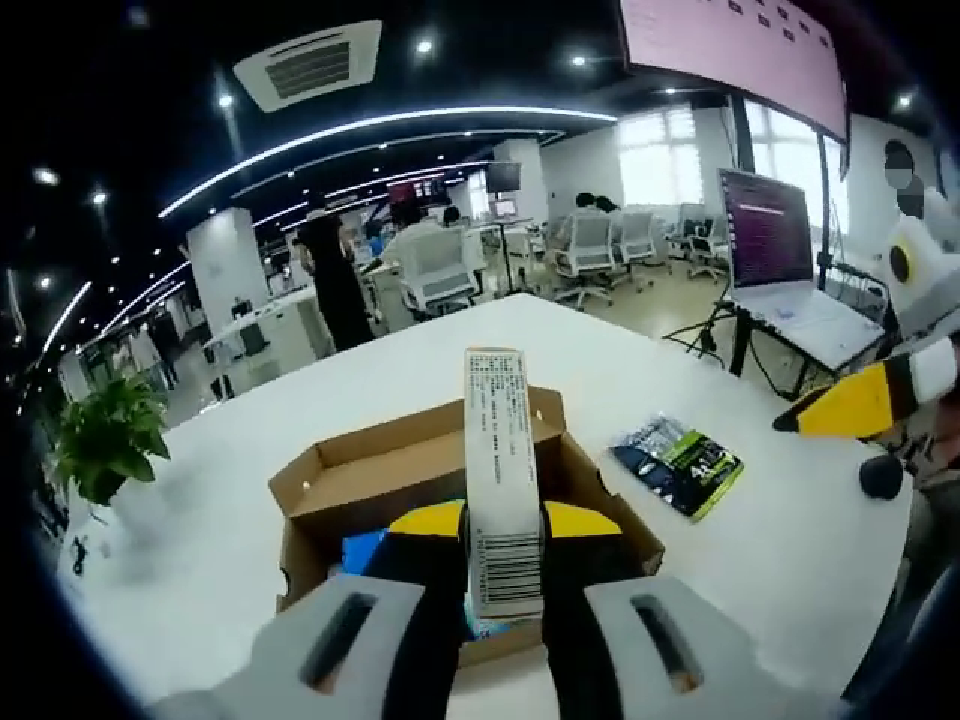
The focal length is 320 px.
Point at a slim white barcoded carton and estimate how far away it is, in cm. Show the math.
Pixel: (498, 434)
Endpoints: (467, 484), (536, 482)
Apparent size = √((536 - 467)² + (484 - 482)²) = 69 px
Real size ≈ 2.7 cm
Distance = focal length × real size / apparent size = 320 × 2.7 / 69 = 12.5 cm
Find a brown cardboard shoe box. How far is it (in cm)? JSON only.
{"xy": [354, 480], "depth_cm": 31.0}
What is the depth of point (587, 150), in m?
4.67
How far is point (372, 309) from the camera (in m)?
2.87
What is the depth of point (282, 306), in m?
2.39
